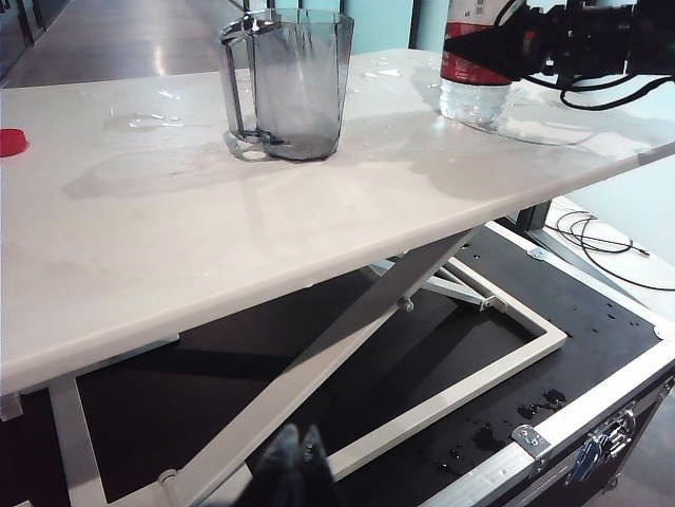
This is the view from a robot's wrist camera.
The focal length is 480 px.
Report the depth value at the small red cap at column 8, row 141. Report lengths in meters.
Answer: I'd say 0.380 m.
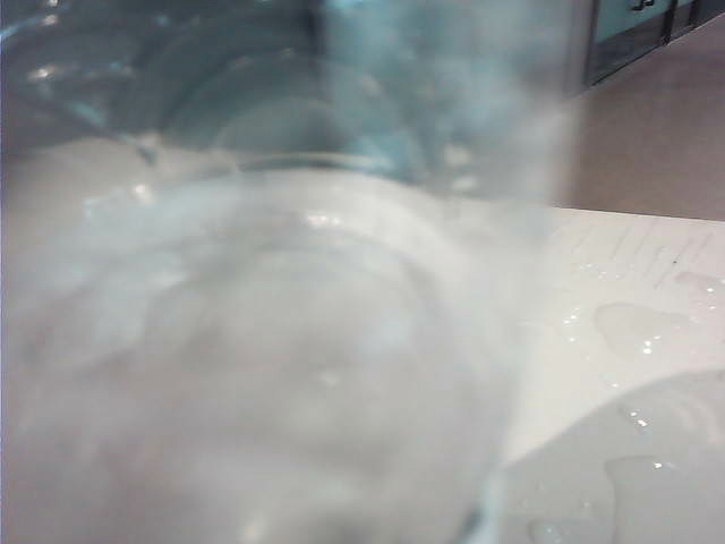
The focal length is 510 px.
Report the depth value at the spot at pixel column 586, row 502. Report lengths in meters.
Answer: I'd say 0.166 m.
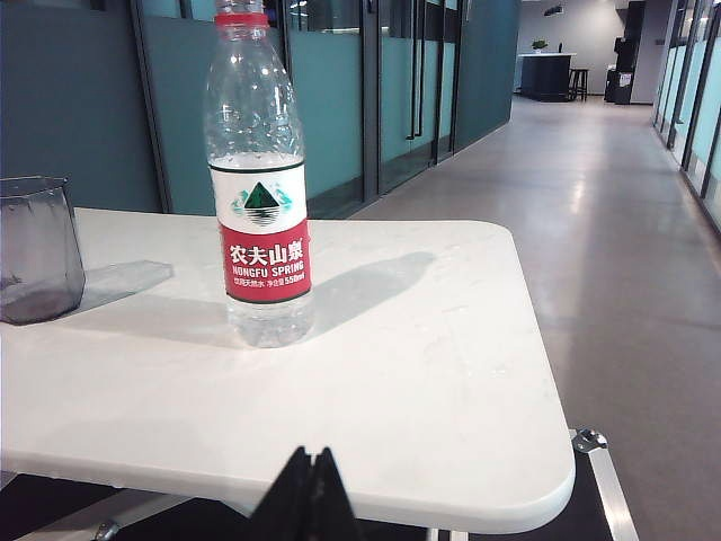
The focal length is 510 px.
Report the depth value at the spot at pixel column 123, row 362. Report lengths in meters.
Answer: I'd say 0.354 m.
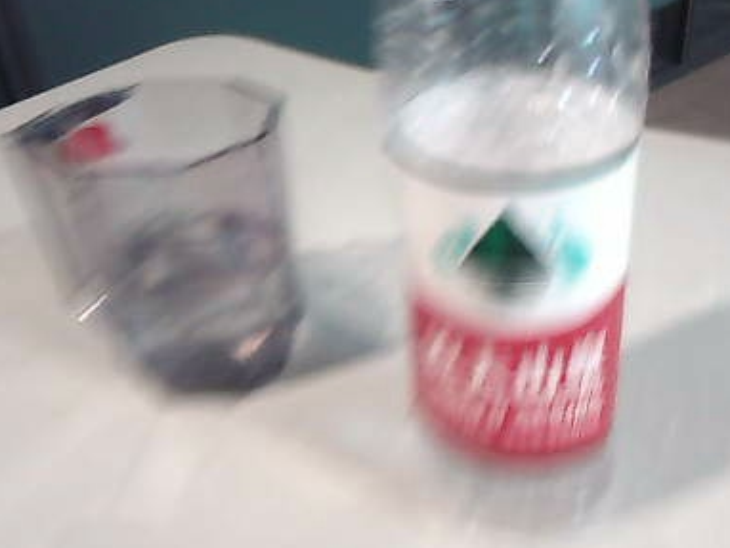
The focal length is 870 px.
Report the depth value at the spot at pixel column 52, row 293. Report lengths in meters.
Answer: I'd say 0.409 m.
